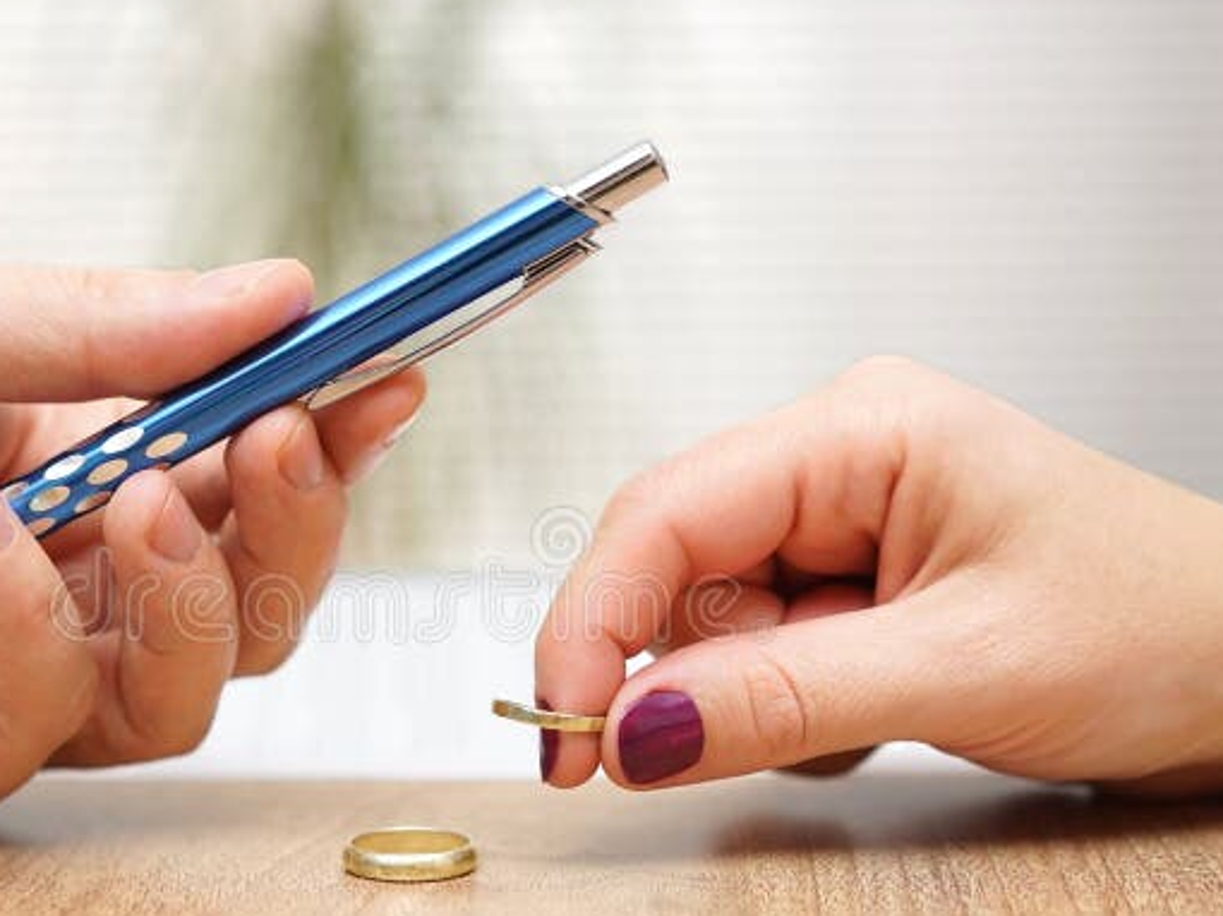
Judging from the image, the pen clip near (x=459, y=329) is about 1.9 in long.
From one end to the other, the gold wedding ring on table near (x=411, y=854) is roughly 0.7 in.
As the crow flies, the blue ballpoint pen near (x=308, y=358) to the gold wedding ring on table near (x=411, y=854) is 3.0 in.
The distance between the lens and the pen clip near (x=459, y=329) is 15.9 in.
